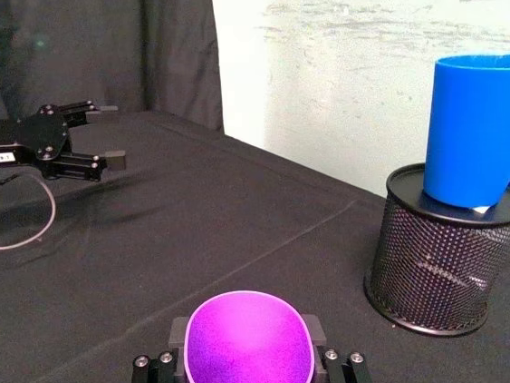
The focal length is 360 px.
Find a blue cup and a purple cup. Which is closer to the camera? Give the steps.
Blue cup: pixel (466, 175), depth ≈ 20.8 cm
Purple cup: pixel (249, 354), depth ≈ 16.9 cm
Depths: 16.9 < 20.8
Closer to the camera: purple cup
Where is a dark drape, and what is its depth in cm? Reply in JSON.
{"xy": [9, 54], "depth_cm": 66.5}
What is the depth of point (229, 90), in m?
1.096
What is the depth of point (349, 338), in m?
0.259
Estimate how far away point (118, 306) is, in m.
0.299
